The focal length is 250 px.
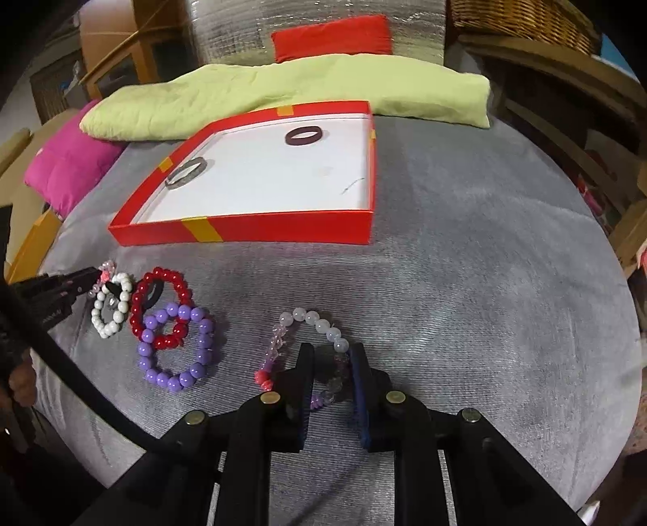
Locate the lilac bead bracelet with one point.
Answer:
(205, 341)

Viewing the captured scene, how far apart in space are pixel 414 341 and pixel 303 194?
151mm

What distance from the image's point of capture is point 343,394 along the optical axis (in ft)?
0.391

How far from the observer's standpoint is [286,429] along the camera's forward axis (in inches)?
2.58

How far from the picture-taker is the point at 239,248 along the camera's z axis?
0.178 m

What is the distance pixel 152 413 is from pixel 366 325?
0.149m

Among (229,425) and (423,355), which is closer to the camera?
(229,425)

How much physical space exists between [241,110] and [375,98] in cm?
22.8

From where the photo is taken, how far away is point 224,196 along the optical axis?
21.8cm

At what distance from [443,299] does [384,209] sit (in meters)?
0.091

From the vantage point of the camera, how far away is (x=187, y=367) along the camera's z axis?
0.130 meters

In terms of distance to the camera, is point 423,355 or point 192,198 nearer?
point 423,355

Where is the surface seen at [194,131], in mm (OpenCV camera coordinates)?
(-249, -287, 348)

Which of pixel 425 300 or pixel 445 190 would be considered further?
pixel 445 190

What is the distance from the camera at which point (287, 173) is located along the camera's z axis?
0.742 ft

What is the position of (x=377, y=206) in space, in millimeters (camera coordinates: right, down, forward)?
(40, -65, 196)

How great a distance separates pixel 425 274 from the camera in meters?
0.153

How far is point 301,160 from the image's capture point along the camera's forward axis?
9.43 inches
